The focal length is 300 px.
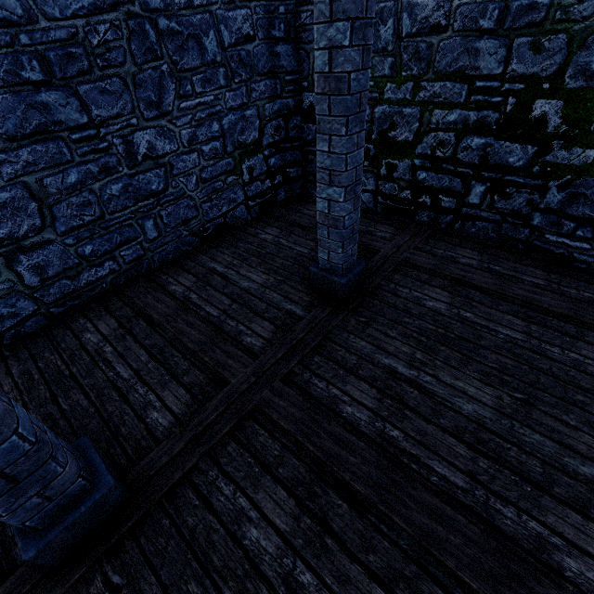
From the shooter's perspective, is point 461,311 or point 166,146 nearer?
point 461,311

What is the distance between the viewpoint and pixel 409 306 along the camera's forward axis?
3.69 meters

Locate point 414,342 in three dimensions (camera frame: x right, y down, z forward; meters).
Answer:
(1.29, 0.50, 3.25)

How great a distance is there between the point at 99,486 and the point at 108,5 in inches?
181

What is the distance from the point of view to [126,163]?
3.86 metres

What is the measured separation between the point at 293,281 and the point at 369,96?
3273 mm

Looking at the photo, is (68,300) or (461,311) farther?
(68,300)

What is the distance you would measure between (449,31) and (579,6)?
49.6 inches

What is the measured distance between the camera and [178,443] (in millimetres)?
2535

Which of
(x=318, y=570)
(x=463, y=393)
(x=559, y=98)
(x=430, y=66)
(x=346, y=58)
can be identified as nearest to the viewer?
(x=318, y=570)

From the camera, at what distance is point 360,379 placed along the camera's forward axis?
9.71ft

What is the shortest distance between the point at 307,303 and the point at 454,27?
3882 millimetres

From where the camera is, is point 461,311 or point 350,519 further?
point 461,311

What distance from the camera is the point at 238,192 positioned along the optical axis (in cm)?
538

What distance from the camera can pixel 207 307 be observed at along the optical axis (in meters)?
3.91

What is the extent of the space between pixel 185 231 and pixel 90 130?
1.76 metres

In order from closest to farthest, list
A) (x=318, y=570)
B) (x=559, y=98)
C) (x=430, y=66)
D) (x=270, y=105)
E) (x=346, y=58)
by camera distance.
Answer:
(x=318, y=570) → (x=346, y=58) → (x=559, y=98) → (x=430, y=66) → (x=270, y=105)

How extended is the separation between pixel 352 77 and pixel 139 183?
10.2 ft

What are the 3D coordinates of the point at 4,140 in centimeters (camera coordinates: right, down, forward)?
(-293, -157, 297)

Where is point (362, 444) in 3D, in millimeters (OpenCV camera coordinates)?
(539, 1211, 2445)

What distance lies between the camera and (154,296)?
13.5 feet

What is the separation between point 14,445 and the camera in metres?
1.53

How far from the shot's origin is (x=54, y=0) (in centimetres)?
287
